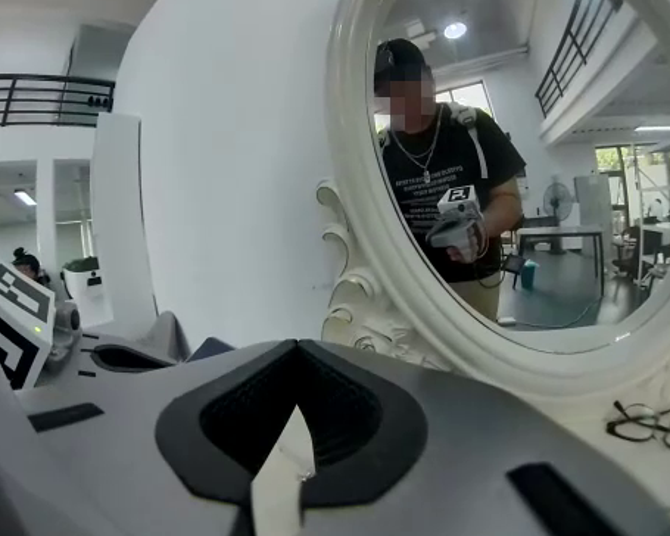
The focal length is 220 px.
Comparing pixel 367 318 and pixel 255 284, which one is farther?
pixel 255 284

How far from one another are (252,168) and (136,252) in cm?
102.5

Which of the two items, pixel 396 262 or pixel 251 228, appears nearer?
pixel 396 262

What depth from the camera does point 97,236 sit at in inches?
28.47

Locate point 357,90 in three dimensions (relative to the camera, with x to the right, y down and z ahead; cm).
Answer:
(3.5, -22.0, 22.8)

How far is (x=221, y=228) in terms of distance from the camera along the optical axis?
0.490 meters

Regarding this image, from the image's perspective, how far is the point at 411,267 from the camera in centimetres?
25.0

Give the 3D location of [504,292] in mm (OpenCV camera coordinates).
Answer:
(200, 34, 240)

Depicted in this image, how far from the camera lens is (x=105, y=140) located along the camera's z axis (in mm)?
663

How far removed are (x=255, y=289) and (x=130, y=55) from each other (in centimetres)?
278.2

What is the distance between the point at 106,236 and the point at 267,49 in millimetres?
1149

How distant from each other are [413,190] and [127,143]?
1430 mm

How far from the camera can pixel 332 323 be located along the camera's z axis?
332 millimetres

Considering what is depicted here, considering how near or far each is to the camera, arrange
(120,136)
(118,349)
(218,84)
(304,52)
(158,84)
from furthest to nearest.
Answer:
(120,136) > (158,84) > (218,84) > (304,52) > (118,349)

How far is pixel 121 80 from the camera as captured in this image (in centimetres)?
120.2

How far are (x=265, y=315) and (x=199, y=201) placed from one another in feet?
1.213

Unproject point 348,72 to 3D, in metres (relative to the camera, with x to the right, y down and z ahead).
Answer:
(0.025, -0.243, 0.218)

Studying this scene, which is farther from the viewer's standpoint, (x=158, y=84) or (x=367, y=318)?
(x=158, y=84)

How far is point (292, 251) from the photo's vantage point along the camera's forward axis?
38.5 cm

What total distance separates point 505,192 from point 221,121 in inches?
22.35

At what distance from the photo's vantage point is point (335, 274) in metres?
0.322

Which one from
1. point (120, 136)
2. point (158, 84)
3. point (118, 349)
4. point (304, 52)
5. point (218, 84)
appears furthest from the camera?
point (120, 136)

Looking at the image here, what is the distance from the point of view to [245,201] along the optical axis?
16.63 inches
